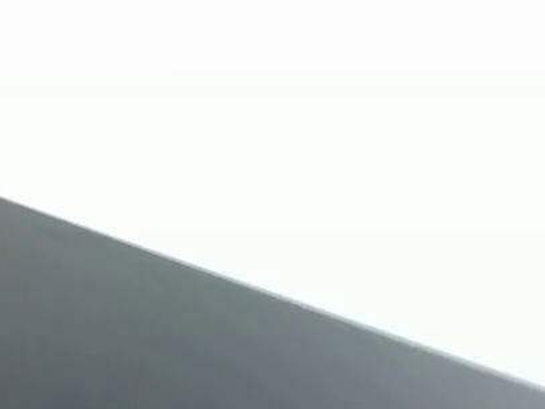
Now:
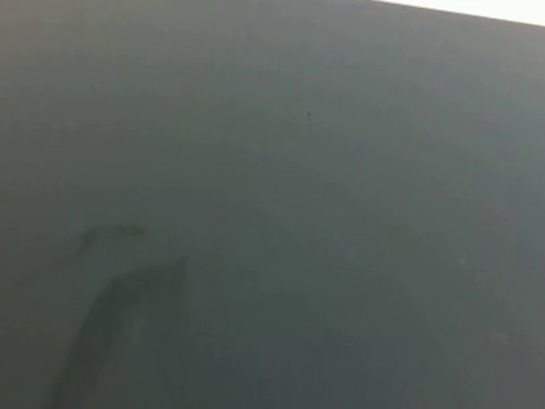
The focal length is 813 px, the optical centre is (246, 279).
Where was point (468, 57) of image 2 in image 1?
[342, 348]
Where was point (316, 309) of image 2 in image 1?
out of view
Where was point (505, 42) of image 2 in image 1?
[374, 338]
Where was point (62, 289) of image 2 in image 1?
out of view
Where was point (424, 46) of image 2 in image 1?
[304, 332]
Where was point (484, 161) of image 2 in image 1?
out of view
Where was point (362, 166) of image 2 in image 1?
out of view
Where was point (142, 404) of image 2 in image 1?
out of view
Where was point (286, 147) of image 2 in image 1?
out of view
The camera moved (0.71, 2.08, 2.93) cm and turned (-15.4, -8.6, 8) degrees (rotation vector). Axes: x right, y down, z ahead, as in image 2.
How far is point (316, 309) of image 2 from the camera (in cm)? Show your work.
In image 1: out of view, so can't triangulate
Estimated depth ≈ 30.2 cm
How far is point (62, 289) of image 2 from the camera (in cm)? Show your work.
In image 1: out of view, so can't triangulate
Estimated depth ≈ 29.2 cm
